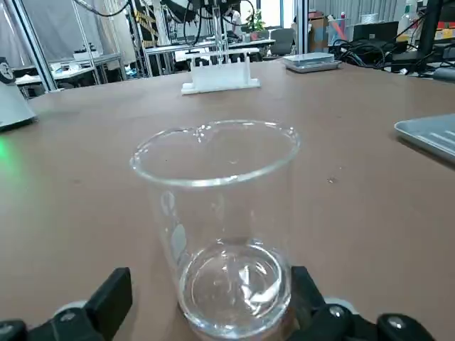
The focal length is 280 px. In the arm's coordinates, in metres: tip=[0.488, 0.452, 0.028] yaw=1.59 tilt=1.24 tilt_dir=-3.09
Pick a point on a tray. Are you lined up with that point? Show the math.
Tray: pixel (431, 133)
Going straight down, the gripper lands at: (218, 295)
Offset right in the picture ≈ 0.262 m
Offset up in the picture ≈ 0.211 m
Picture right, in the arm's axes = (cos(yaw), sin(yaw)) = (cos(1.59), sin(1.59)) = (-0.019, 1.000)
Picture up, in the arm's axes = (-sin(yaw), cos(yaw)) = (-1.000, -0.019)
Move = offset right · picture right + offset up · picture up = 0.262 · (-0.019, 1.000) + 0.211 · (-1.000, -0.019) = (-0.216, 0.258) m
Goal = tip + move = (0.488, 0.452) + (-0.216, 0.258) = (0.272, 0.710) m
Distance to move = √((-0.216)² + 0.258²) = 0.336 m
Lined up (within 0.02 m)? 0.336 ≥ 0.02, so no
